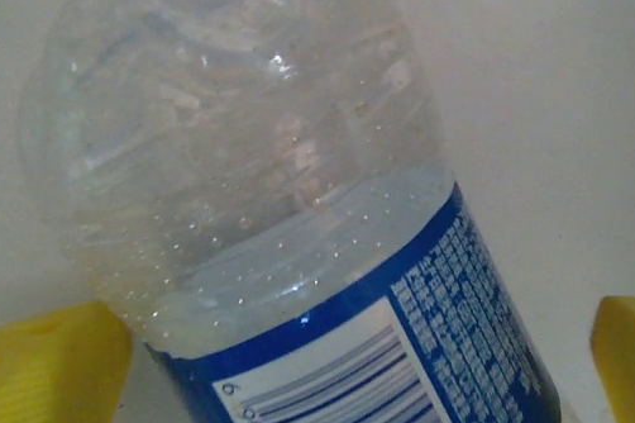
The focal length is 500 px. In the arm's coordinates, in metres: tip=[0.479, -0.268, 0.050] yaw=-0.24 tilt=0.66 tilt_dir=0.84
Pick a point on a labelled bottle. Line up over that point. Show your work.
Labelled bottle: pixel (230, 148)
Going straight down, the gripper lands at: (359, 323)
Gap right in the image ~ -0.023 m
Gap up in the image ~ 0.034 m
Image right, in the arm's axes = (cos(yaw), sin(yaw)) = (cos(-0.24), sin(-0.24)) = (0.971, -0.238)
Image up, in the arm's axes = (-sin(yaw), cos(yaw)) = (0.238, 0.971)
Move = gap right * image right + gap up * image up = -0.023 * (0.971, -0.238) + 0.034 * (0.238, 0.971) = (-0.014, 0.038) m
Target = tip + move = (0.479, -0.268) + (-0.014, 0.038) = (0.465, -0.230) m
Length of the move = sqrt((-0.014)**2 + 0.038**2) = 0.040 m
Lined up to begin with (within 0.02 m)? 0.040 >= 0.02, so no
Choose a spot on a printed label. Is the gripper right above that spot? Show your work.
Printed label: pixel (416, 355)
Going straight down, the gripper lands at: (359, 323)
Gap right in the image ~ -0.003 m
Gap up in the image ~ 0.003 m
Image right, in the arm's axes = (cos(yaw), sin(yaw)) = (cos(-0.24), sin(-0.24)) = (0.971, -0.238)
Image up, in the arm's axes = (-sin(yaw), cos(yaw)) = (0.238, 0.971)
Move = gap right * image right + gap up * image up = -0.003 * (0.971, -0.238) + 0.003 * (0.238, 0.971) = (-0.002, 0.004) m
Target = tip + move = (0.479, -0.268) + (-0.002, 0.004) = (0.477, -0.264) m
Length of the move = sqrt((-0.002)**2 + 0.004**2) = 0.004 m
Lined up (within 0.02 m)? 0.004 < 0.02, so yes
